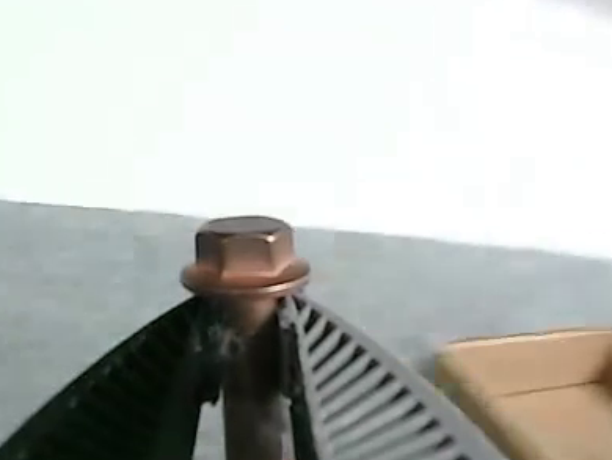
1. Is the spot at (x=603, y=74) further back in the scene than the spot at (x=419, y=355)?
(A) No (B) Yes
(B)
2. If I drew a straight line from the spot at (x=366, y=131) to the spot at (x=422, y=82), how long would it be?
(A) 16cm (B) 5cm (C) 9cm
(B)
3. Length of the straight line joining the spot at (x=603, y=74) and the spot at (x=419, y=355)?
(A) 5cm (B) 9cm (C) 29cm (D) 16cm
(C)
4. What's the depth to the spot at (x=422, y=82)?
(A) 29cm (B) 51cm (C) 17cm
(B)
